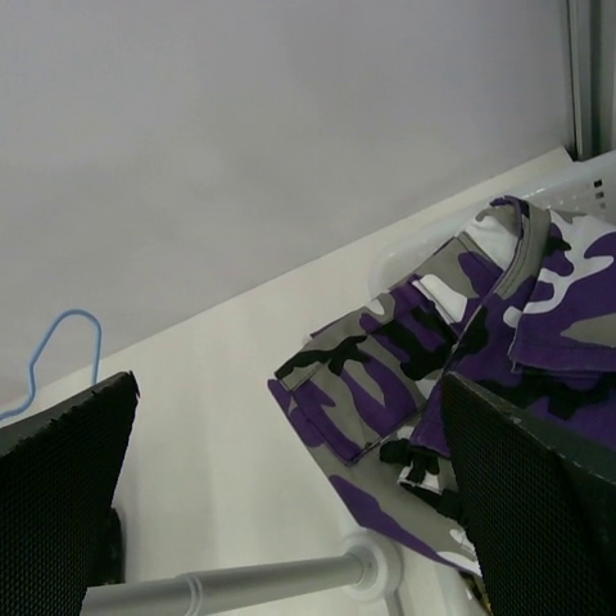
Relative to my fingers, the metal rod near (202, 593) is on my left.
